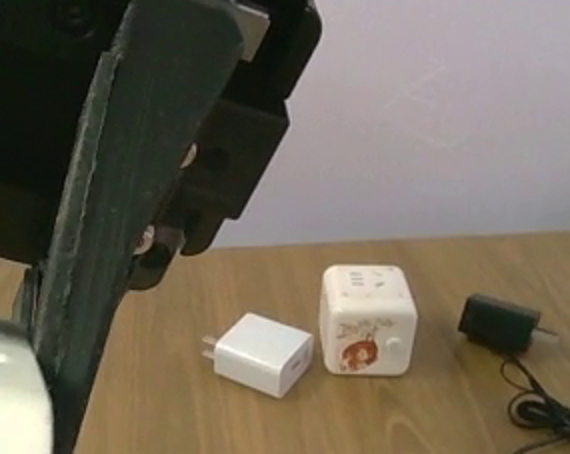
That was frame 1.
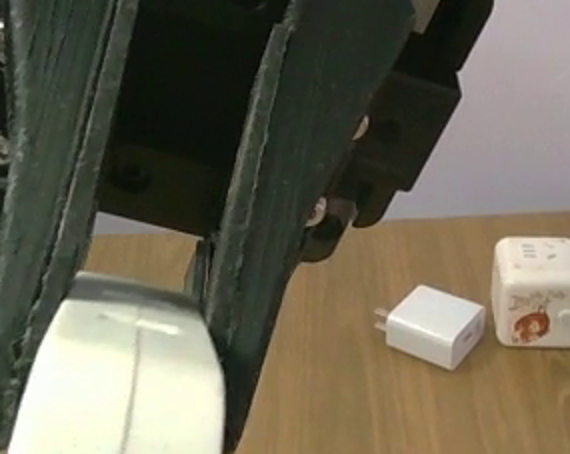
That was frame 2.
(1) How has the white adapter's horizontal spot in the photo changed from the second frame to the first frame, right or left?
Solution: left
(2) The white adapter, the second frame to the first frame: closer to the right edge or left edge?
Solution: left edge
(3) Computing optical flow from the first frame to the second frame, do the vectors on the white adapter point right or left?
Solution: right
